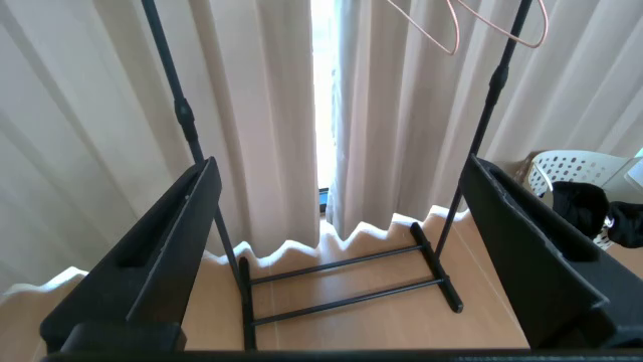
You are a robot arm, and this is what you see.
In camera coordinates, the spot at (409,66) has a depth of 94.0 centimetres.
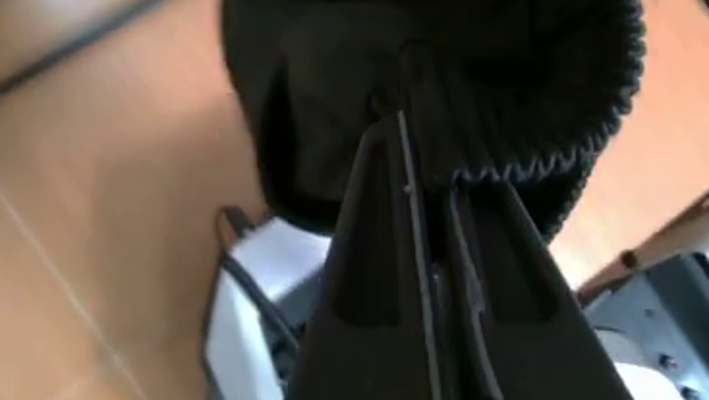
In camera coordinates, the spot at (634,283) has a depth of 41.0 centimetres.
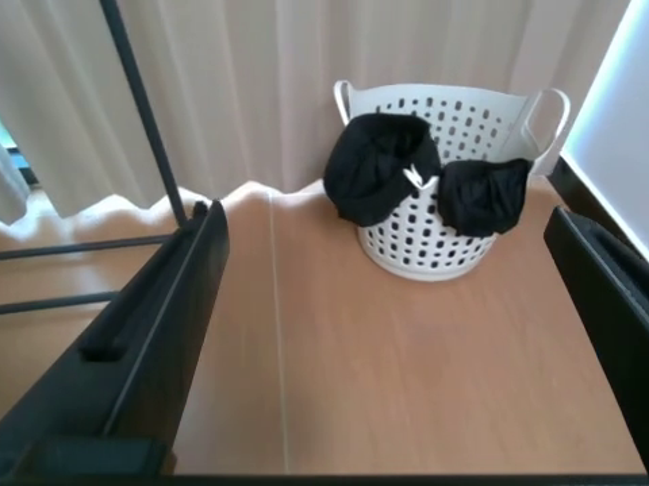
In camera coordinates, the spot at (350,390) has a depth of 83.9 centimetres.
